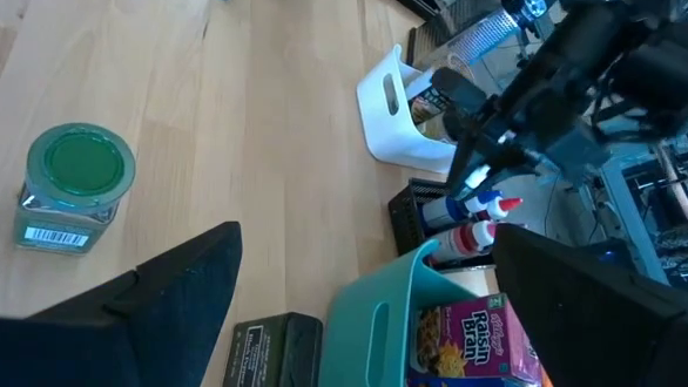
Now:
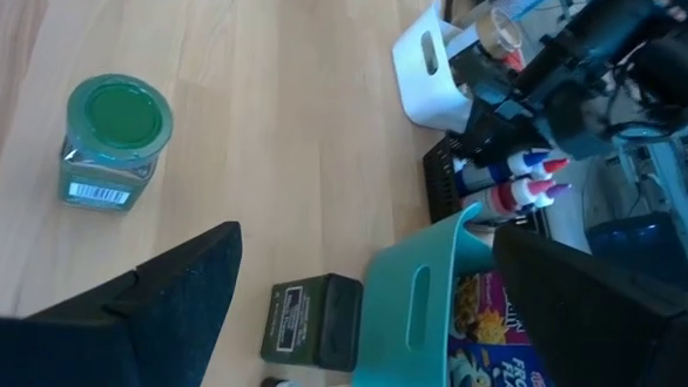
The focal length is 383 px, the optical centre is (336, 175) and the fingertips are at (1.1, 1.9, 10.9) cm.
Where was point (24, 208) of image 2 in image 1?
out of view
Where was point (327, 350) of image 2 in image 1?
out of view
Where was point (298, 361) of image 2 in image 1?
out of view
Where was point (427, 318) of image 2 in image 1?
[386, 354]
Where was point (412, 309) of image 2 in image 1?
[372, 345]
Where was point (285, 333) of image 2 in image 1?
[246, 374]
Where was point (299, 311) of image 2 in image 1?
[260, 351]
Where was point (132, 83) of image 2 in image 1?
[95, 132]
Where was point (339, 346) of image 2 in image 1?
[298, 386]
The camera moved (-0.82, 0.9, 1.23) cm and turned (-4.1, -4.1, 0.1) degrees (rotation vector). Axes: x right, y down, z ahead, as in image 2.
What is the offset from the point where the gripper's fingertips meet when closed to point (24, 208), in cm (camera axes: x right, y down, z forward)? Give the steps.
Same point in image 1: out of view, so can't triangulate
Depth ~ 23.1 cm
Right of the camera ~ -19.1 cm
Down from the camera ~ 2.0 cm
From the fingertips = (right, down, depth) - fingertips = (-19.1, 2.0, 23.1) - (1.1, 1.9, 10.9) = (-20.2, 0.1, 12.2) cm
Between the fingers? no
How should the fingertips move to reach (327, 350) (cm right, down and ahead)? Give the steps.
Same point in image 1: out of view, so can't triangulate
Depth ~ 22.9 cm
Right of the camera = (x - centre x) * depth / focal length = (327 - 336) * 22.9 / 383 = -0.5 cm
Down from the camera = (y - centre y) * depth / focal length = (350 - 175) * 22.9 / 383 = 10.5 cm
From the fingertips = (right, down, depth) - fingertips = (-0.5, 10.5, 22.9) - (1.1, 1.9, 10.9) = (-1.6, 8.6, 12.0) cm
Between the fingers? no
